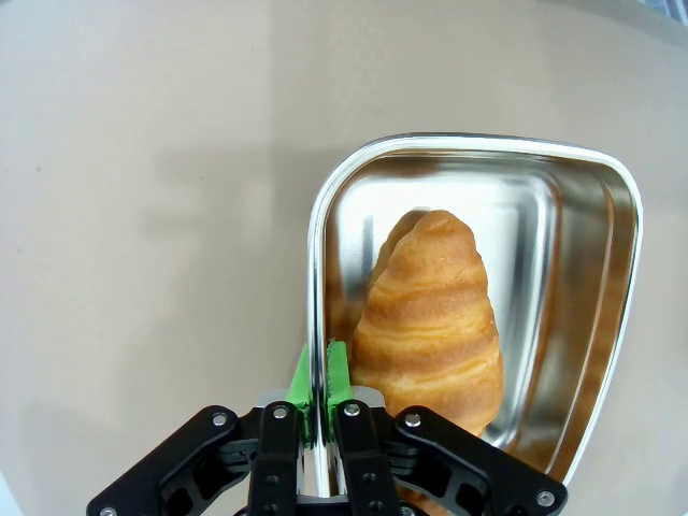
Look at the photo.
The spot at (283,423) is 11.5 centimetres above the table.
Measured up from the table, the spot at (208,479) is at 12.3 centimetres.
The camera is 21.0 centimetres above the table.
